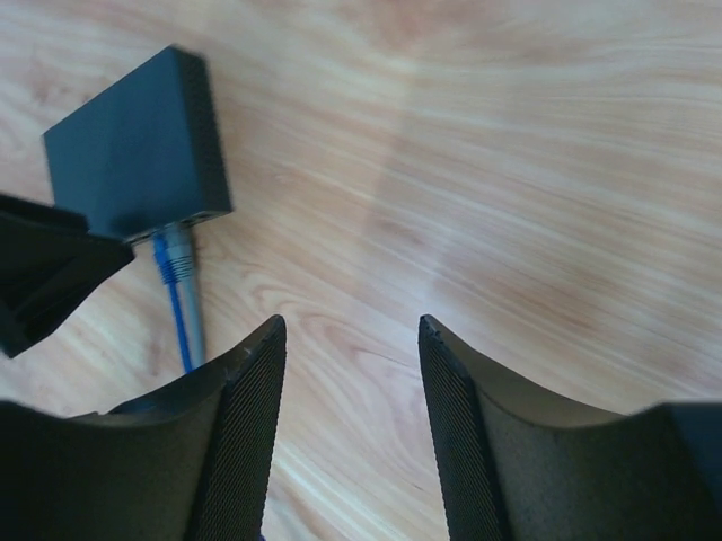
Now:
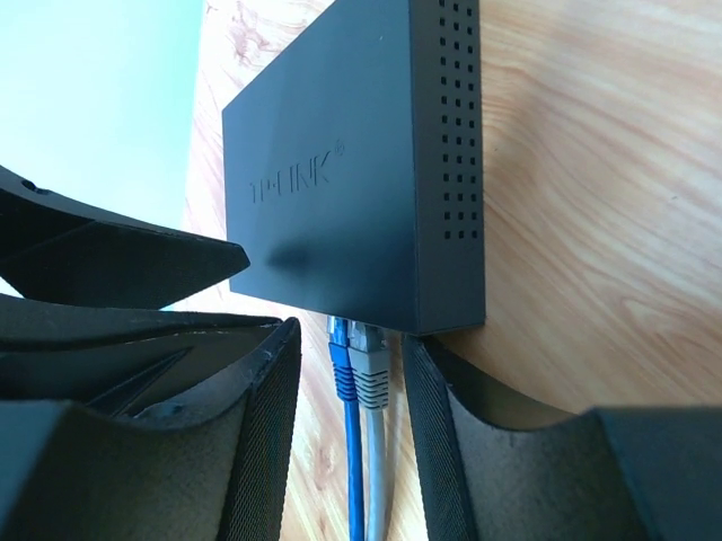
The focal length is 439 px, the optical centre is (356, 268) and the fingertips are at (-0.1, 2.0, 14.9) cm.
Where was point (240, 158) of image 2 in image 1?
[69, 160]
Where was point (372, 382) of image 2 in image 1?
[184, 261]
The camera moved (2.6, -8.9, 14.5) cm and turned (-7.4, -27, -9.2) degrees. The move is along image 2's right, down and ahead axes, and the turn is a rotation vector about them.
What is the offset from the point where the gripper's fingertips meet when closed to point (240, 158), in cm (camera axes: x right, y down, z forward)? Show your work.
Match in image 1: (69, 160)
Lens distortion: too large to triangulate
Estimated depth ≈ 20.8 cm
Right of the camera = (x - centre x) × depth / focal length = (240 - 356) × 20.8 / 439 = -5.5 cm
Down from the camera = (y - centre y) × depth / focal length = (158 - 268) × 20.8 / 439 = -5.2 cm
From the fingertips = (right, down, depth) - fingertips = (-5.5, -5.2, 20.8) - (-0.1, 2.0, 14.9) = (-5.4, -7.2, 5.9) cm
Is that point where the fingertips would close? no
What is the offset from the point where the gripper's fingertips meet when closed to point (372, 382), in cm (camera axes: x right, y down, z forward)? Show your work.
Match in image 1: (184, 261)
Lens distortion: small
Without the rotation = (184, 261) rotated by (7.4, 27, 9.2) degrees = (405, 195)
Disparity in y = 195 - 382 = -187 px
Pixels from centre = 195 - 268 = -73 px
Depth = (focal length × move down - pixels from centre × move ahead) / disparity = (439 × (-8.9) - (-73) × 14.5) / (-187) = (-3907.1 - (-1058.5)) / (-187) = -2848.6 / (-187) = 15.2 cm
Right of the camera = (x - centre x) × depth / focal length = (372 - 356) × 15.2 / 439 = 0.6 cm
Down from the camera = (y - centre y) × depth / focal length = (382 - 268) × 15.2 / 439 = 3.9 cm
From the fingertips = (right, down, depth) - fingertips = (0.6, 3.9, 15.2) - (-0.1, 2.0, 14.9) = (0.7, 1.9, 0.3) cm
Is that point where the fingertips would close? maybe
